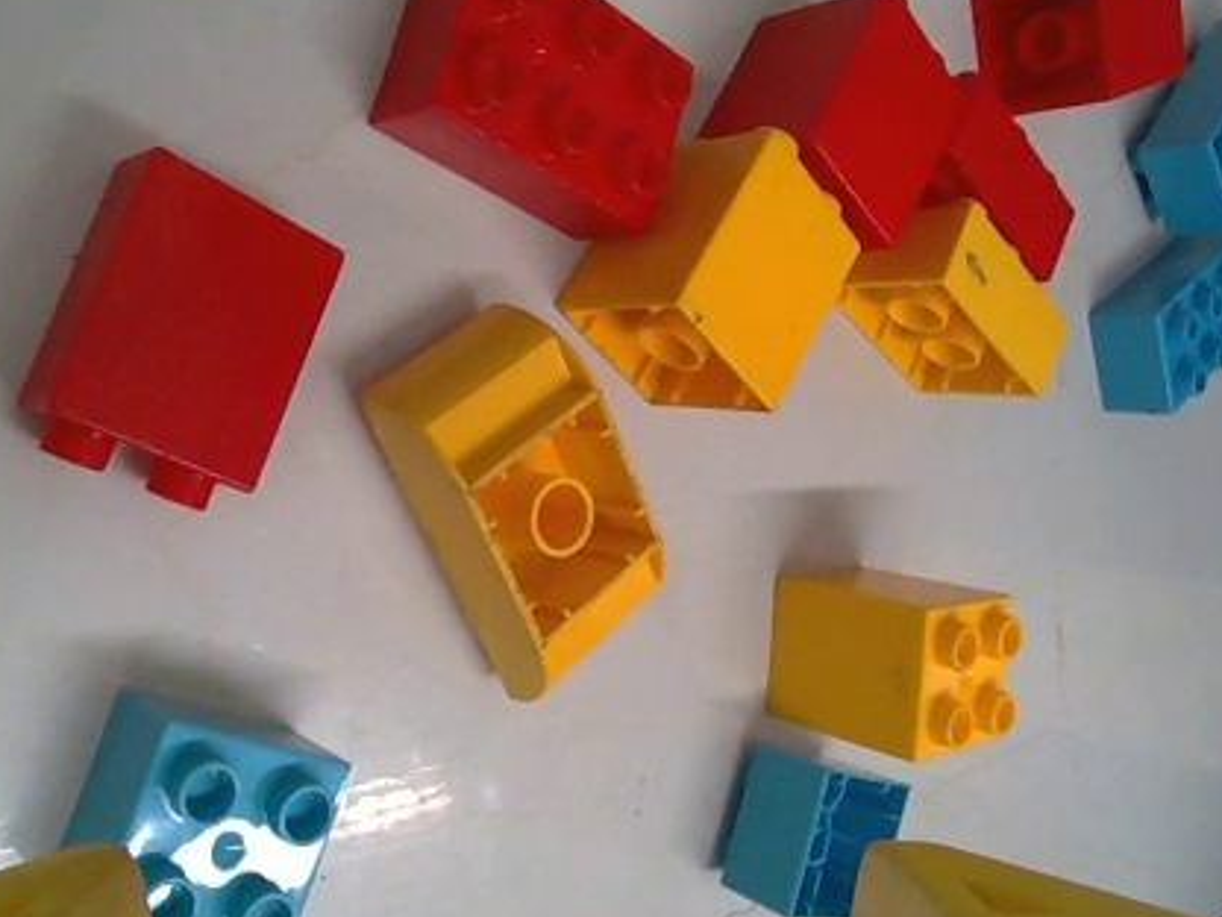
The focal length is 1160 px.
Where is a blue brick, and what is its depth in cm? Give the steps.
Pixel: (207, 827)
Endpoints: (80, 793), (319, 873)
Apparent size = sqrt((319 - 80)**2 + (873 - 793)**2) = 252 px
Physical size ~ 3.7 cm
Distance = focal length * physical size / apparent size = 1160 * 3.7 / 252 = 17.0 cm
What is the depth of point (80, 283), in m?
0.156
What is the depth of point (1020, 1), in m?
0.275
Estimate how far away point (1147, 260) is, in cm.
34.3
